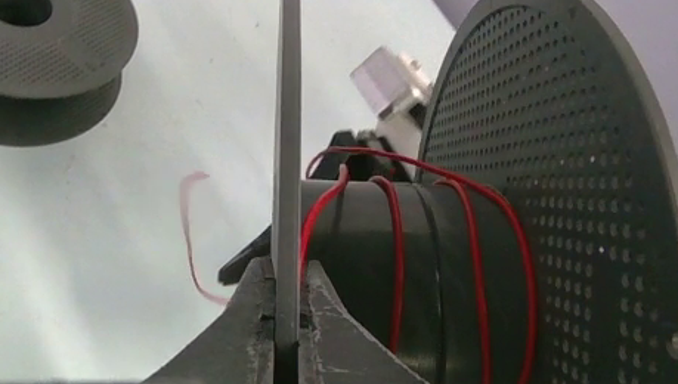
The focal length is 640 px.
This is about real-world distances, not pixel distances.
need distance point [136, 306] to point [554, 346]
Roughly is fine. About 39 centimeters
what's the real distance point [463, 238] to point [451, 381]
Roughly is fine. About 4 centimeters
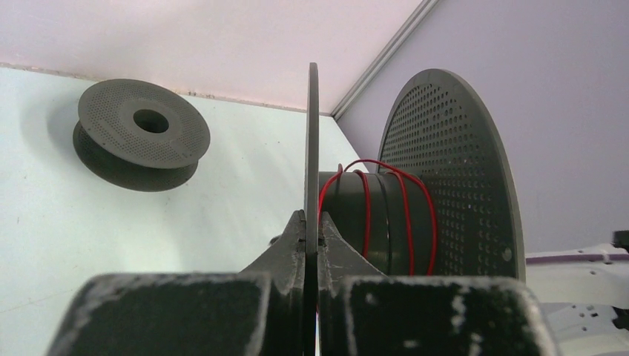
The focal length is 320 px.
need distance point [458, 236] to point [15, 255]
Roughly is fine. About 48 centimeters
what's the real distance point [1, 142] to point [350, 125]
Roughly is fine. About 87 centimeters
